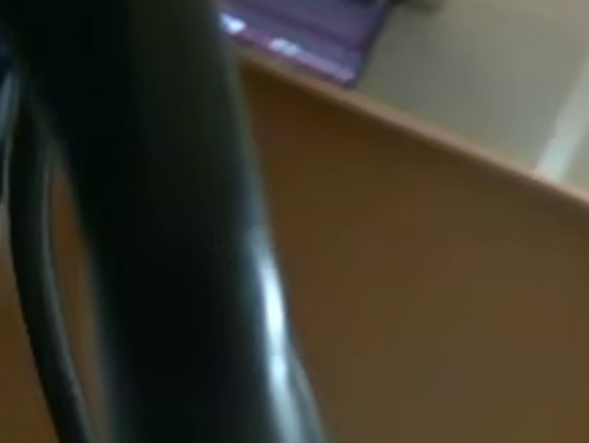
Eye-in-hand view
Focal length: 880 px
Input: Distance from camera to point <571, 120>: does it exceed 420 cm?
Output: no
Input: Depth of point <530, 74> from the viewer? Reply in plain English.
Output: Looking through the camera, point <530, 74> is about 231.6 cm away.
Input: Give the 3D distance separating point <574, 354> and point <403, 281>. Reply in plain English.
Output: As the crow flies, point <574, 354> to point <403, 281> is 17.9 cm.
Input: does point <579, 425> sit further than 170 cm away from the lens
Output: no
